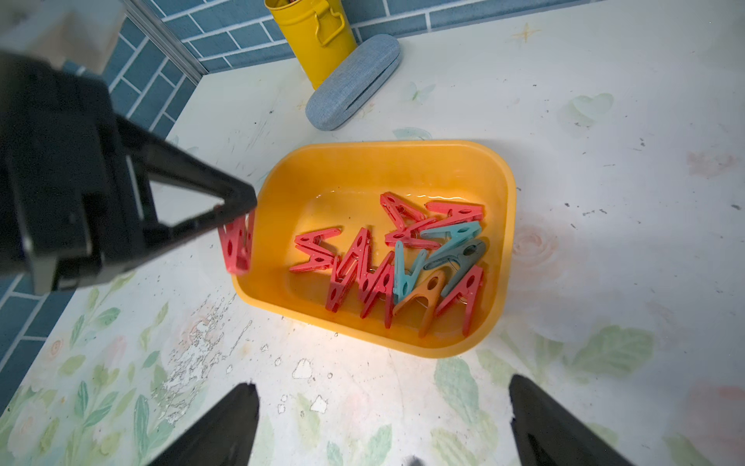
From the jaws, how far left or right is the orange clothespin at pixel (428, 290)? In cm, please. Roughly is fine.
5 cm to the right, approximately.
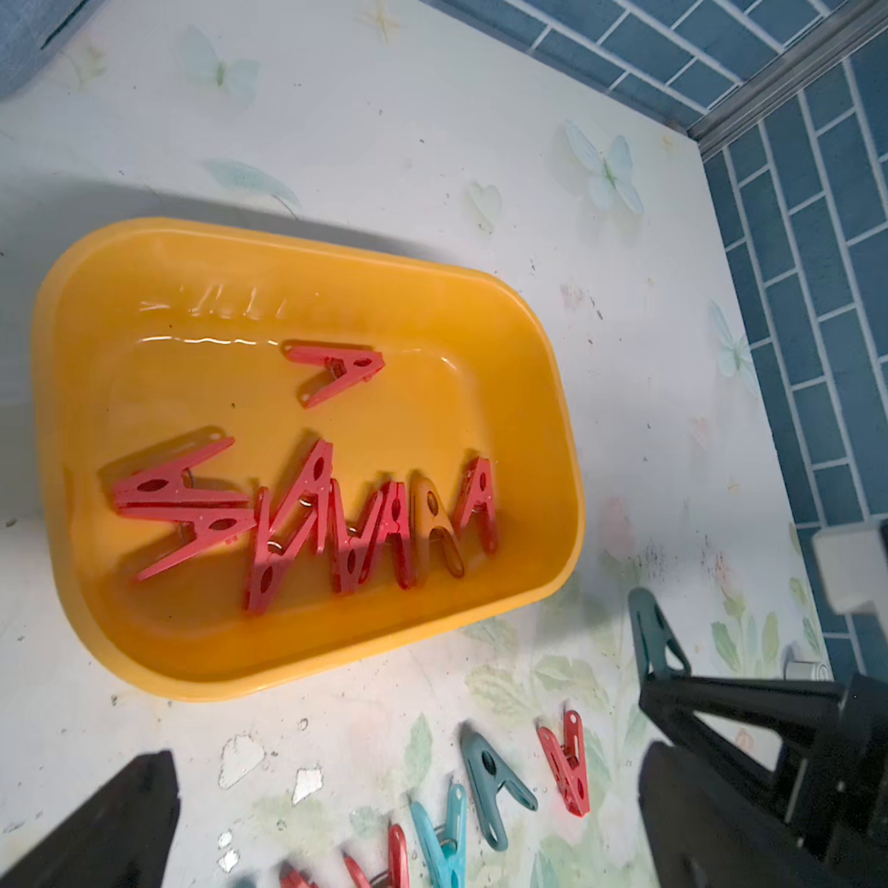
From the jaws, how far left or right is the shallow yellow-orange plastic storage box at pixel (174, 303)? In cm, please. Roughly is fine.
11 cm to the left, approximately.
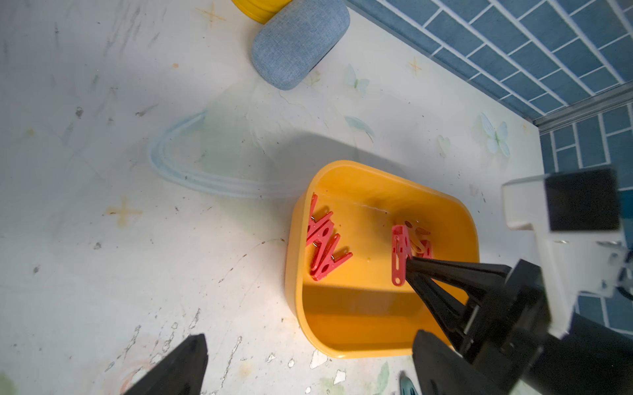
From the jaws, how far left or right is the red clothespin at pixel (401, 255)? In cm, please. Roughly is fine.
9 cm to the right, approximately.
